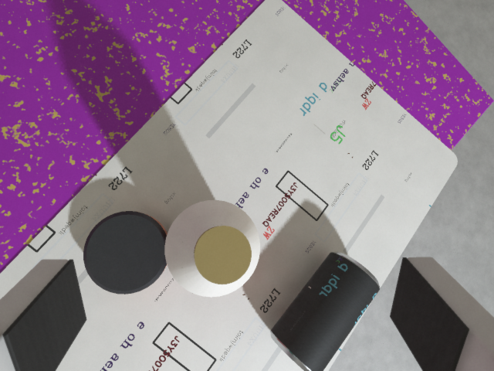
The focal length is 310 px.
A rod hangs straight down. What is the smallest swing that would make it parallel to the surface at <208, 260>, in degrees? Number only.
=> 90
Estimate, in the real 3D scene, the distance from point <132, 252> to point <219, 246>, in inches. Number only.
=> 8
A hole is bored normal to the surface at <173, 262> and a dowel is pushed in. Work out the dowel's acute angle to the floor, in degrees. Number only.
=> 27
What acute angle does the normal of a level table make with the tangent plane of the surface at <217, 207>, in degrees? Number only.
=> 27
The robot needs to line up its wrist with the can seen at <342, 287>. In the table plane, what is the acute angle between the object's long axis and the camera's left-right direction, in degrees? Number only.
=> 48
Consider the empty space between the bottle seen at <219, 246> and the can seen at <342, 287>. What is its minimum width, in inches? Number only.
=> 3
